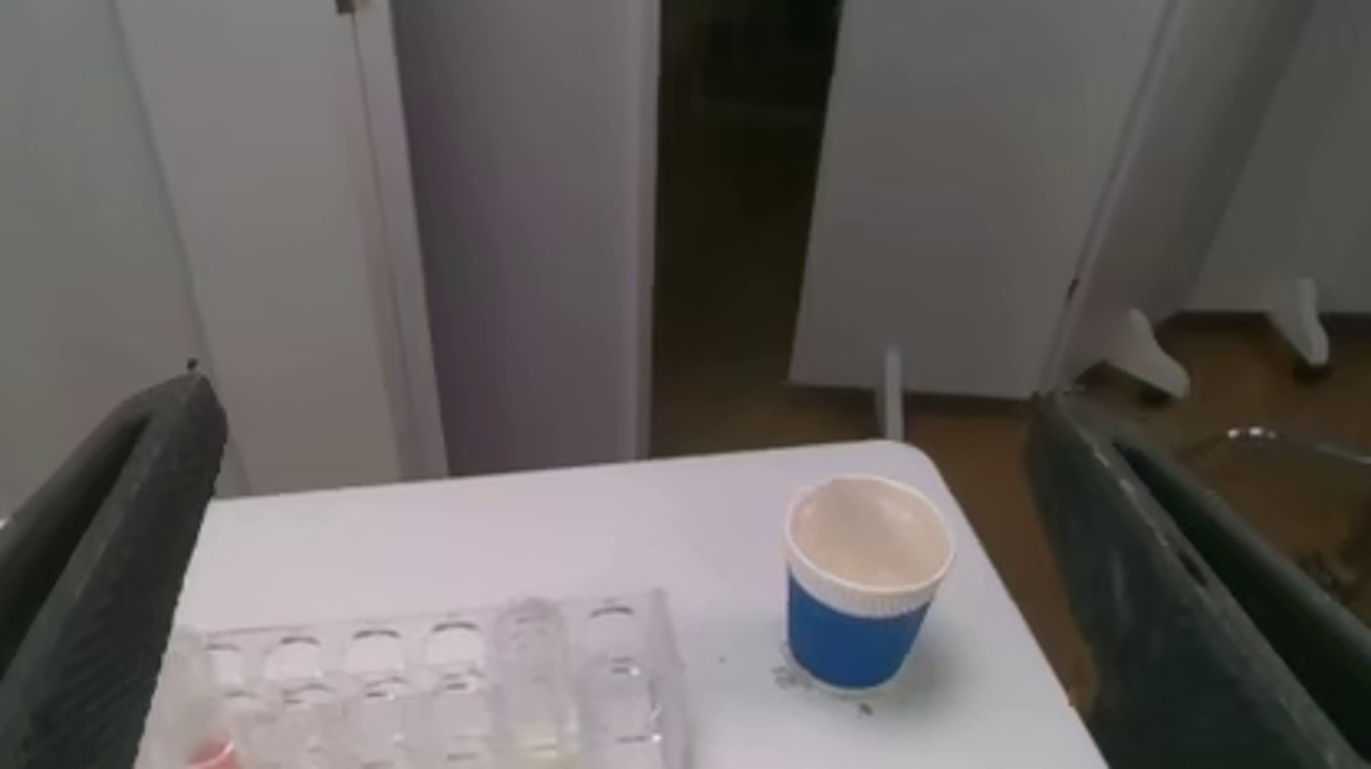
true width of the blue-and-white cup: 65 millimetres
distance camera to the blue-and-white cup: 504 millimetres
longest side of the blue-and-white cup: 104 millimetres
